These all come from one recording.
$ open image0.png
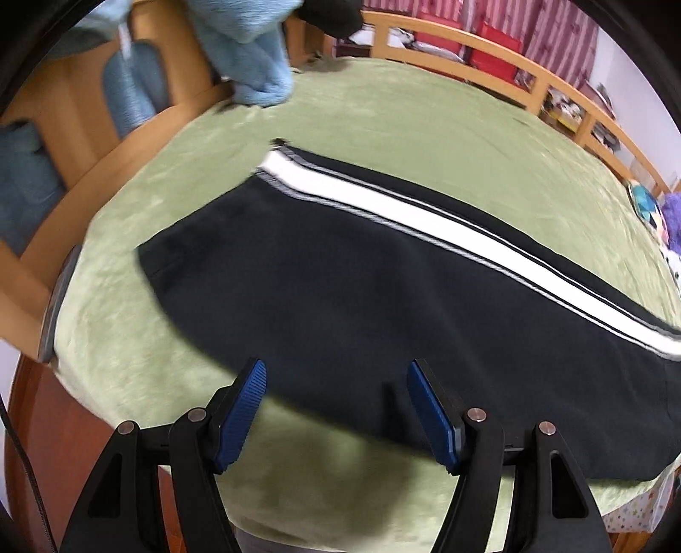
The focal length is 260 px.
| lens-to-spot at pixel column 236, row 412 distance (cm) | 7.8 |
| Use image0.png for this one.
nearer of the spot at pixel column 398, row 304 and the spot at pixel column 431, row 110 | spot at pixel column 398, row 304 |
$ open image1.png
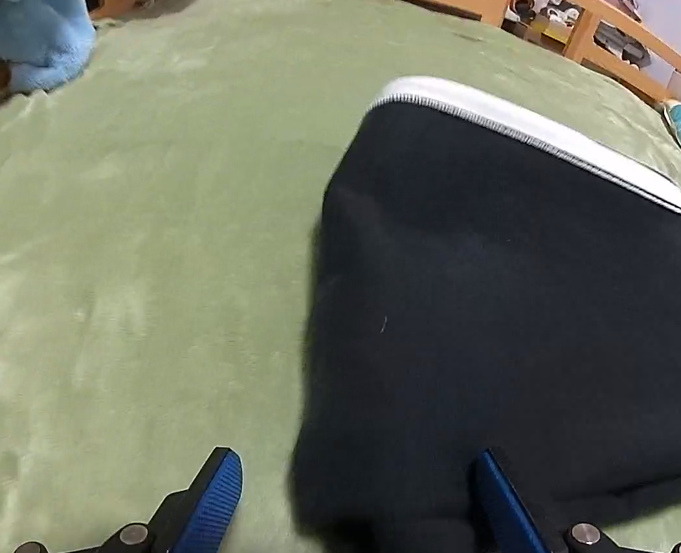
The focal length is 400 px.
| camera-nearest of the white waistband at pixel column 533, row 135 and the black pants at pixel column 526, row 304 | black pants |
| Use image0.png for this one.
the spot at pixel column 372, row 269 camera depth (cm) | 19.7 |
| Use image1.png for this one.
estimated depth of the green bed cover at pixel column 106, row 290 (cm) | 19.2 |
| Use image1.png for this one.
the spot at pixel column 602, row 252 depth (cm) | 20.3 |
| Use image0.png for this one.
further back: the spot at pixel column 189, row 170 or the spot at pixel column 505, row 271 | spot at pixel column 189, row 170 |
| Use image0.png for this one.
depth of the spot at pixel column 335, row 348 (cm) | 16.5 |
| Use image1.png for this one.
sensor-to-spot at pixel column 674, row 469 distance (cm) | 12.1 |
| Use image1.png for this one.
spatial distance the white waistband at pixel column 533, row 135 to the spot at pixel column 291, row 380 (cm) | 22.2 |
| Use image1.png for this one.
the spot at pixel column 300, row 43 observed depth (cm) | 51.9 |
